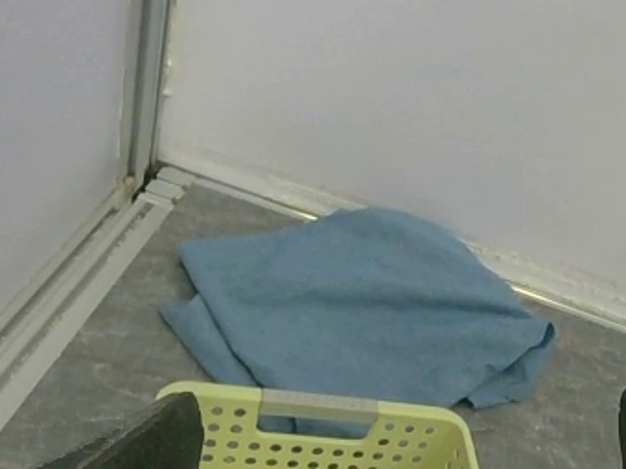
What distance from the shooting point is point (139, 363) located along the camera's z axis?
0.579m

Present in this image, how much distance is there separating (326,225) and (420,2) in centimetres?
22.9

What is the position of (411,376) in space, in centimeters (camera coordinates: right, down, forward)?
(8.5, 12.2, 60.6)

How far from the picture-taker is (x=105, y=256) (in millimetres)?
685

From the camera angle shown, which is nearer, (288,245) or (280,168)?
(288,245)

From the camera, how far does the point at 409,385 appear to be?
0.597 metres

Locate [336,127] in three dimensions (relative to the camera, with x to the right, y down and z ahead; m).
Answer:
(0.027, -0.112, 0.785)

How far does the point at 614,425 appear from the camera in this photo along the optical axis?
0.638 meters

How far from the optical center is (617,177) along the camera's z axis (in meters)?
0.730

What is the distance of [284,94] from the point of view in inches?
30.70

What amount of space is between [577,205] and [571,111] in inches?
4.25

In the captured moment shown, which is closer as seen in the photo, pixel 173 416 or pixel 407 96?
pixel 173 416

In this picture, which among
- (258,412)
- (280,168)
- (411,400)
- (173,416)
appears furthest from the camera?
(280,168)

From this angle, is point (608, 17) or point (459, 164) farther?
point (459, 164)

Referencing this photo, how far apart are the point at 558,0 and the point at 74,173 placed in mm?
475

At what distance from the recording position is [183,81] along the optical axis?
0.802 metres

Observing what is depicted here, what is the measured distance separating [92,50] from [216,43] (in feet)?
0.460

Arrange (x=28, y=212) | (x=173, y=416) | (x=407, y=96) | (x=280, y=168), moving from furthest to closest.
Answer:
(x=280, y=168)
(x=407, y=96)
(x=28, y=212)
(x=173, y=416)

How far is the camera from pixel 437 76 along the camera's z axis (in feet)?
2.385

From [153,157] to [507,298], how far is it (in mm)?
425

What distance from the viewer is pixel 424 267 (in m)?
0.692

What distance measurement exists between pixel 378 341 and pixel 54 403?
0.262 m

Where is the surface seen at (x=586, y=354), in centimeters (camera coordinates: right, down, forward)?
(28.6, 12.4, 71.5)
